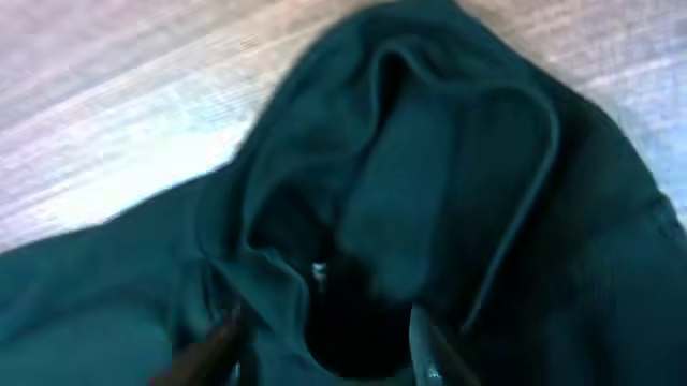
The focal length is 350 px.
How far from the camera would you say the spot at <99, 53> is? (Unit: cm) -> The camera sees the spot at <99, 53> at a depth of 16.6 centimeters.
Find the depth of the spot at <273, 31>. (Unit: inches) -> Along the camera's viewing axis, the spot at <273, 31> is 5.6 inches out.
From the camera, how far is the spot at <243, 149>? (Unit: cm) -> From where the picture was taken, the spot at <243, 149> is about 14.1 centimeters away.
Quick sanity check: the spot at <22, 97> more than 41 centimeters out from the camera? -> nope
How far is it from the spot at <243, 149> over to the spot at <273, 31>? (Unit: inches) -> The distance from the spot at <243, 149> to the spot at <273, 31> is 2.0 inches.
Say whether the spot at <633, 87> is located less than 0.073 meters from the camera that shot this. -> nope
